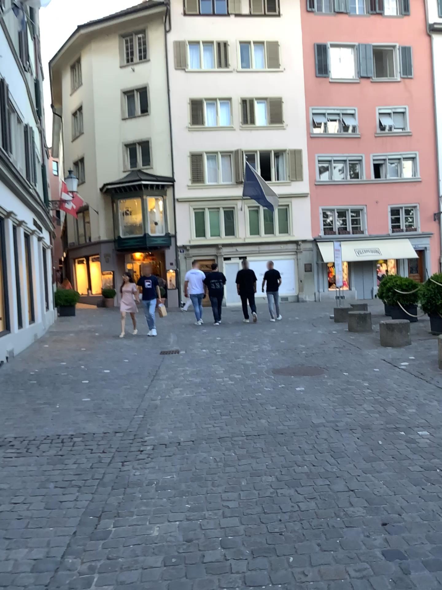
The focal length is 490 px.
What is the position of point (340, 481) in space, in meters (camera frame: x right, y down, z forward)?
(0.73, 1.16, 2.96)

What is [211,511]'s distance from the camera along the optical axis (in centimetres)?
269

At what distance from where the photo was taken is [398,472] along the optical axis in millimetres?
3062

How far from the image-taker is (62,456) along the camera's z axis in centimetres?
370

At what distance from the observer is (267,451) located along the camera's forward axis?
3541 millimetres

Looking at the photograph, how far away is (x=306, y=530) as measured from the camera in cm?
244

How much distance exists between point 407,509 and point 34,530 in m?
1.98

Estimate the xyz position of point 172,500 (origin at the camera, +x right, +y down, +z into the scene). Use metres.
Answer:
(-0.28, 1.24, 2.87)

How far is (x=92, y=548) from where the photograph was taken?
2.42 metres

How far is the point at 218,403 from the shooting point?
4.91 m

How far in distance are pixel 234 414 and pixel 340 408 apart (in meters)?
0.97

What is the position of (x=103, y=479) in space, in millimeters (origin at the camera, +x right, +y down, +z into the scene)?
(-768, 1257, 3240)

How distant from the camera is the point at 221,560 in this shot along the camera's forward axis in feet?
7.36

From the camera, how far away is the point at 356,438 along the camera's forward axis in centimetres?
371
